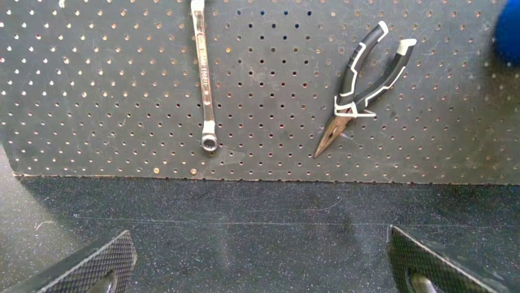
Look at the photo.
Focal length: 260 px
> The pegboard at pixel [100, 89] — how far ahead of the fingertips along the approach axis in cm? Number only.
24.1
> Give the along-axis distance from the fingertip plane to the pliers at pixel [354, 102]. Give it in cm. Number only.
23.6
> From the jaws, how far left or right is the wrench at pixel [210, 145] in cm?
left 7.4
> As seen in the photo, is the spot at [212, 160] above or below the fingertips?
above
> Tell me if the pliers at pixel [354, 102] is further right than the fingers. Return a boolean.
true
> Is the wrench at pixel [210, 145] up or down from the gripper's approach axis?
down
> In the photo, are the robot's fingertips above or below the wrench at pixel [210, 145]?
below
